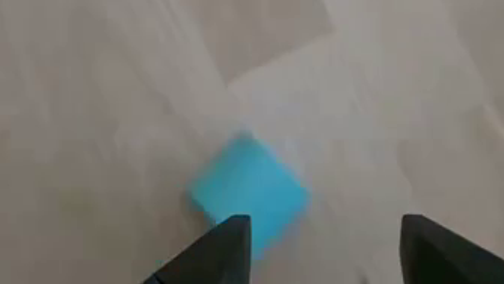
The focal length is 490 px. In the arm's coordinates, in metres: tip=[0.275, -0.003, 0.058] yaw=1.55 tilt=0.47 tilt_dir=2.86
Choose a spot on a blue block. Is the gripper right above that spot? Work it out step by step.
Blue block: at (251, 194)
Spot straight below the gripper: (286, 219)
Offset right in the image: about -0.012 m
Offset up in the image: about 0.009 m
Image right, in the arm's axes = (cos(yaw), sin(yaw)) = (cos(1.55), sin(1.55)) = (0.021, 1.000)
Image up, in the arm's axes = (-sin(yaw), cos(yaw)) = (-1.000, 0.021)
Move = offset right * image right + offset up * image up = -0.012 * (0.021, 1.000) + 0.009 * (-1.000, 0.021) = (-0.009, -0.012) m
Goal = tip + move = (0.275, -0.003) + (-0.009, -0.012) = (0.266, -0.015) m
Distance to move = sqrt((-0.009)^2 + (-0.012)^2) = 0.015 m
Lined up (within 0.02 m)? 0.015 < 0.02, so yes
